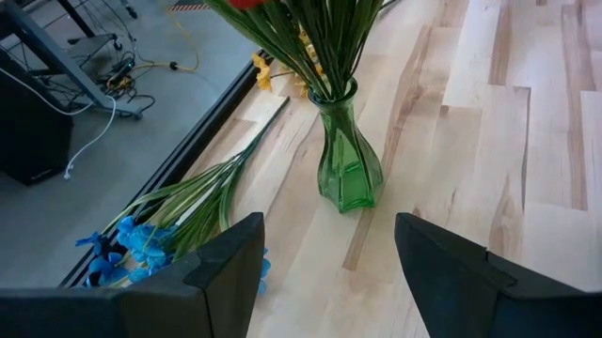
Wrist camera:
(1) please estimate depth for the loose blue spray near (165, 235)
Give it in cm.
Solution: 29.5 cm
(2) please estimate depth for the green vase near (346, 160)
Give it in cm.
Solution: 26.5 cm
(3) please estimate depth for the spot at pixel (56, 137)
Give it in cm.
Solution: 206.5 cm
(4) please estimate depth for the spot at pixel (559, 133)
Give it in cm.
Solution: 29.9 cm
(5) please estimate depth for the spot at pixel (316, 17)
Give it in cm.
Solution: 17.6 cm
